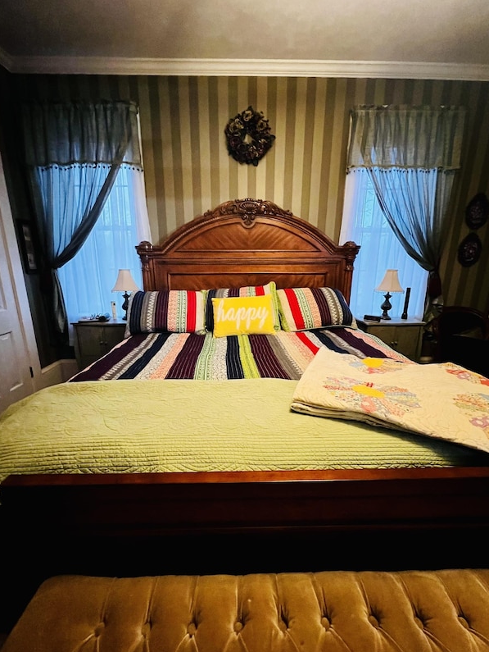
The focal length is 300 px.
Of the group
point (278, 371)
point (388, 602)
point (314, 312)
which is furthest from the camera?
point (314, 312)

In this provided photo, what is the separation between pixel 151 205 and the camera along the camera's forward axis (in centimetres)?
268

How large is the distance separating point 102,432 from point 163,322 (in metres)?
1.35

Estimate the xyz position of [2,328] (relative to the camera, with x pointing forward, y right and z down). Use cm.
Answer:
(233, -194, 3)

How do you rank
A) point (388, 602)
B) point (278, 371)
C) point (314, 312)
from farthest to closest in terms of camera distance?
1. point (314, 312)
2. point (278, 371)
3. point (388, 602)

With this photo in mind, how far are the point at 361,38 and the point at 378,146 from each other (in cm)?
72

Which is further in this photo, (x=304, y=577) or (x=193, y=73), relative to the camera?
(x=193, y=73)

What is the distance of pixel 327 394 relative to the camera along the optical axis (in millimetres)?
1032

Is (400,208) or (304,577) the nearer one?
(304,577)

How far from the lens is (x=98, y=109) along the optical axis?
2.43 m

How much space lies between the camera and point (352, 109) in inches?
101

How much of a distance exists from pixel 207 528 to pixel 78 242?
2613 millimetres

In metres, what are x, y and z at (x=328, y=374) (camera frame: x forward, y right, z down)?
(1.21, 0.34, 0.20)

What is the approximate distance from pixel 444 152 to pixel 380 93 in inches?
29.2

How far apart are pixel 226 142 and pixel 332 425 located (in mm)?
2560

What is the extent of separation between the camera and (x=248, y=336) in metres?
2.11

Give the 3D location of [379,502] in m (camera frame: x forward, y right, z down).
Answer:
(0.84, 0.39, 0.51)

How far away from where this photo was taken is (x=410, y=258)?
2897 millimetres

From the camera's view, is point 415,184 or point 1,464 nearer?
point 1,464

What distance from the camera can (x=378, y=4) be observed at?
1.87m

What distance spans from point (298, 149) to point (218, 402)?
247cm

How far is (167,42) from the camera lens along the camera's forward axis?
2184 mm

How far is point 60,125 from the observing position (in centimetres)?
245
